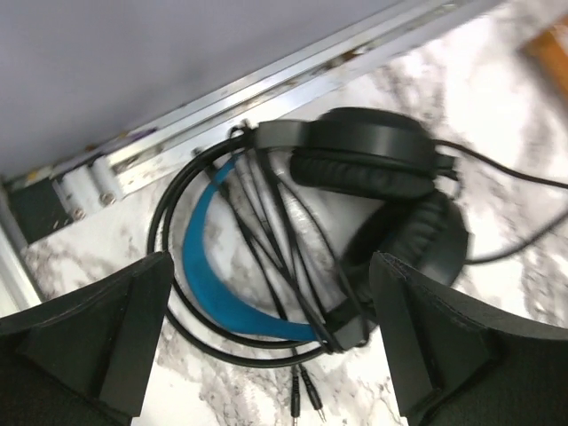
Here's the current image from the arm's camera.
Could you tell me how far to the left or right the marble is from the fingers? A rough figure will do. right: 17 cm
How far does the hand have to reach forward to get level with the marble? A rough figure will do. around 21 cm
